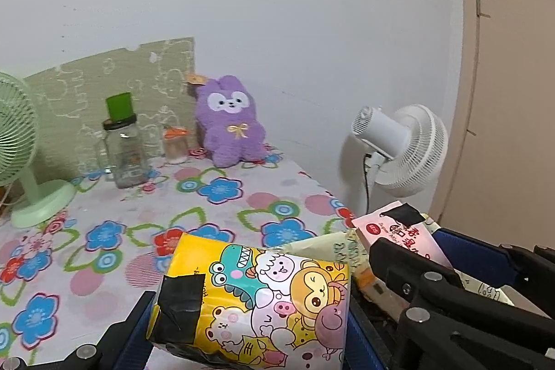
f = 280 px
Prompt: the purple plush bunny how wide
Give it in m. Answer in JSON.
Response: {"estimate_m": 0.116}

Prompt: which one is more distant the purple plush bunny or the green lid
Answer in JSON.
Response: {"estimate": "purple plush bunny"}

